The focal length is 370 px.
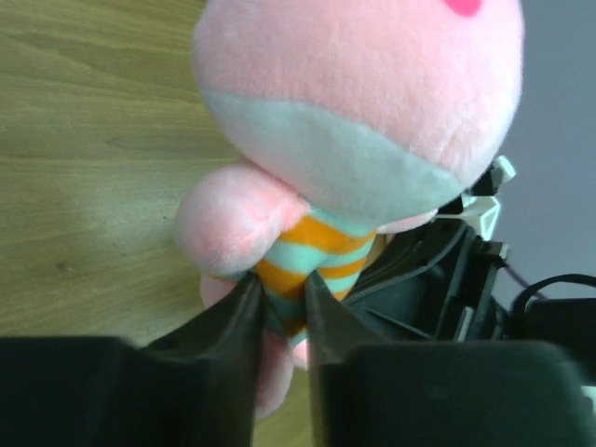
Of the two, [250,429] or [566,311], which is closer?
[250,429]

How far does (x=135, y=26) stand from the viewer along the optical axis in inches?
12.54

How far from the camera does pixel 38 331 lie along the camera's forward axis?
0.246 metres

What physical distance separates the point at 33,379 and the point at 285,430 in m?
0.423

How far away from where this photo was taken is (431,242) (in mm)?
228

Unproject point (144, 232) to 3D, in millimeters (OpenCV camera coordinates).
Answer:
(-131, 4, 306)

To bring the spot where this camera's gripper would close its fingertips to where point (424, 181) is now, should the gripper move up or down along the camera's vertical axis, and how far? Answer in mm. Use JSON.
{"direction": "up", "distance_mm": 31}

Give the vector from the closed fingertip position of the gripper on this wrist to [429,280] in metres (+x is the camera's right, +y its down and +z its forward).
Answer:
(0.085, 0.013, 0.072)

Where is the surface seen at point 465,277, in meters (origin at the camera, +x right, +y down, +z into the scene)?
(0.103, 0.031, 0.228)

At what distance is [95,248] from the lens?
0.910ft

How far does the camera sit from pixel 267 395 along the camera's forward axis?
116 millimetres

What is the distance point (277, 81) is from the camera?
0.090 meters

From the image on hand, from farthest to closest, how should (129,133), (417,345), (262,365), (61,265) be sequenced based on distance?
(129,133), (61,265), (262,365), (417,345)

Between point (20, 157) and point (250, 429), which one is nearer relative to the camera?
point (250, 429)

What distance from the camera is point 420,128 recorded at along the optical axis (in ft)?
0.283

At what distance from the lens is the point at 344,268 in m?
0.136

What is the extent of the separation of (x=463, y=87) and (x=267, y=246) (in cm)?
6.6

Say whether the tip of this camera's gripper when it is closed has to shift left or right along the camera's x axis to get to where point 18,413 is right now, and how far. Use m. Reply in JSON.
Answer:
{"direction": "left", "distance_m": 0.017}

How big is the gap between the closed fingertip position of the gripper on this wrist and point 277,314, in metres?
0.024

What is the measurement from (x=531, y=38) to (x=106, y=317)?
0.846 m

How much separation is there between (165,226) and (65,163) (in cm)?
9.0

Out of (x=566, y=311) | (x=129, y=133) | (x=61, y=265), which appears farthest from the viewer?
(x=129, y=133)

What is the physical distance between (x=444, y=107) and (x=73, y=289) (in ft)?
0.909

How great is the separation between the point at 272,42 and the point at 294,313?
0.086 m

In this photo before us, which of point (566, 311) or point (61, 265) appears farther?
point (61, 265)

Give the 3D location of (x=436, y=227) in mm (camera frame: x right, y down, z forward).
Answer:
(88, 0, 237)

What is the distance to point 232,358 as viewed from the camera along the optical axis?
0.228 ft
